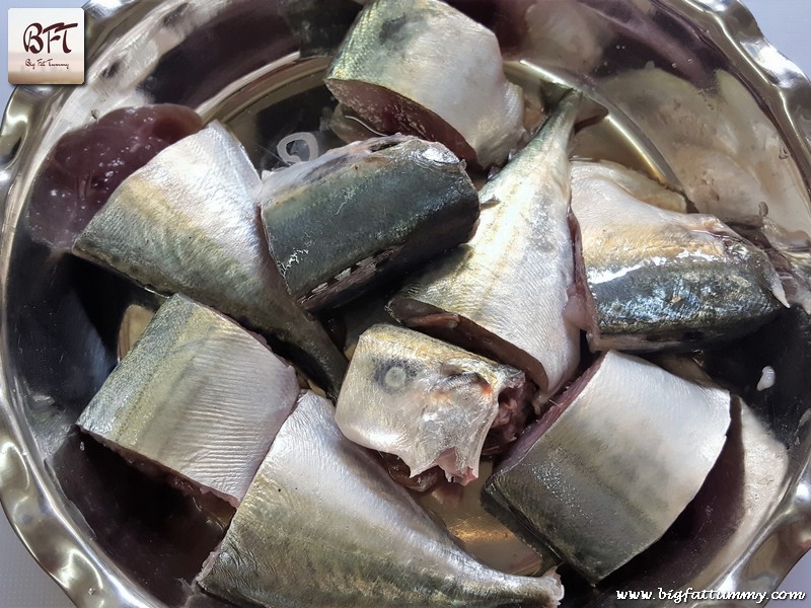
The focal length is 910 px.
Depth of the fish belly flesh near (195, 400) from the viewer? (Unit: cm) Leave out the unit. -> 26.7
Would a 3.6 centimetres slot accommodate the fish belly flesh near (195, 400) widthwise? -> No
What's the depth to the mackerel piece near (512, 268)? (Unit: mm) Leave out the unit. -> 276
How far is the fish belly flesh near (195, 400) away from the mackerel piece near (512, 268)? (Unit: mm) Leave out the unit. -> 103
